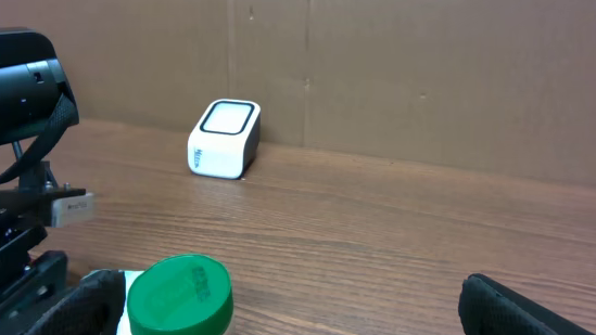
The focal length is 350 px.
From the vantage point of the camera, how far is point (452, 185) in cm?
53.6

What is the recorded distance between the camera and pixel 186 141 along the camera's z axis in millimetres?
659

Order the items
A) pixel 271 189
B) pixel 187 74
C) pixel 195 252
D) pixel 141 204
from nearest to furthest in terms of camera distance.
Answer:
pixel 195 252
pixel 141 204
pixel 271 189
pixel 187 74

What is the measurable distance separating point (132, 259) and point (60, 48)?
59.4 cm

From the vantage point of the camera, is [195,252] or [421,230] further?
[421,230]

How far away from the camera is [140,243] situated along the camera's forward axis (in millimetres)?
392

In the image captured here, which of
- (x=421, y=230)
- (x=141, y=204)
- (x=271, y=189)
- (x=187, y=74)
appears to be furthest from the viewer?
(x=187, y=74)

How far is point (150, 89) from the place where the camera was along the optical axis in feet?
2.292

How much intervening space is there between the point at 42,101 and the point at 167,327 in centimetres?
15.8

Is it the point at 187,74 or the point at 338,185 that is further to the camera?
the point at 187,74

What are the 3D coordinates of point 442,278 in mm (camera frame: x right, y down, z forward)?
(146, 112, 360)

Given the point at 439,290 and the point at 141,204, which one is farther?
the point at 141,204

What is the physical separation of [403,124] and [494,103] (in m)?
0.136

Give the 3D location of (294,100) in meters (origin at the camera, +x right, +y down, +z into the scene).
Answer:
(-0.006, -0.119, 0.621)

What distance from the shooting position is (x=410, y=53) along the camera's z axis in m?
0.538

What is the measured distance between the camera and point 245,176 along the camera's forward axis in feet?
1.784

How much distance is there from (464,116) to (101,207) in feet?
1.778

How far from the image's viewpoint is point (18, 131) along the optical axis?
215 millimetres

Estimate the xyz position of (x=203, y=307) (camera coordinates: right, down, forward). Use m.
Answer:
(-0.051, 0.075, 0.190)

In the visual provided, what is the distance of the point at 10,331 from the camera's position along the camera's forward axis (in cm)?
6.2

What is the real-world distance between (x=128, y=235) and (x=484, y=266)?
15.61 inches

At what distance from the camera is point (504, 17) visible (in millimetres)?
485

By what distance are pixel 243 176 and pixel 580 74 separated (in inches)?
19.73
